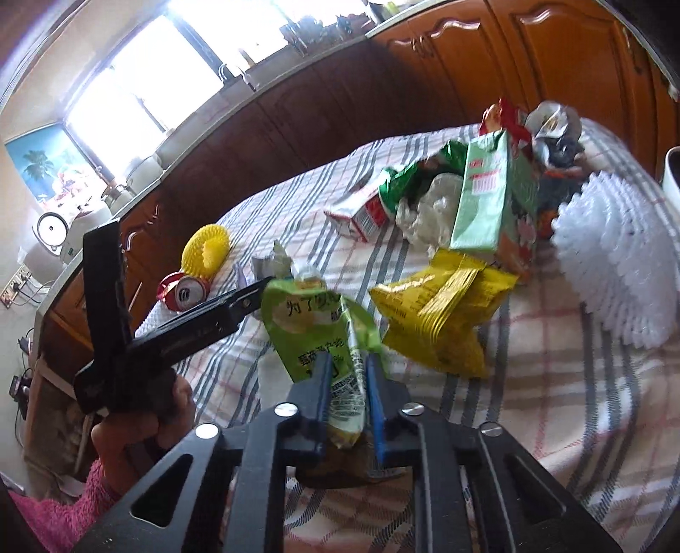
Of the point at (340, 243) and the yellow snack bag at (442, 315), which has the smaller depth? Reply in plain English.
Between the yellow snack bag at (442, 315) and the point at (340, 243), the nearer to the camera turns out to be the yellow snack bag at (442, 315).
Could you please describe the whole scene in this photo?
A black gripper is reaching toward a green printed packet on a surface covered with a plaid cloth, where cartons, crumpled wrappers and spiky or bumpy yellow and white objects are also lying. On the left, a hand with a pink sleeve is holding another black gripper-like tool. Behind them are brown wooden cabinets, a counter and bright windows.
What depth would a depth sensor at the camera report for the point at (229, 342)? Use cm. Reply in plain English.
Seen from the camera, the point at (229, 342) lies at a depth of 24.1 cm.
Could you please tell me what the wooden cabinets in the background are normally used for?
They are normally used for storing household items such as dishes, cookware and food.
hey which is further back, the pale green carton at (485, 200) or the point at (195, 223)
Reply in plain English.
Of the pale green carton at (485, 200) and the point at (195, 223), the one with the larger depth is the point at (195, 223).
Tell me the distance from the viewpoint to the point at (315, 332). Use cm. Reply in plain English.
The camera is separated from the point at (315, 332) by 13.0 cm.
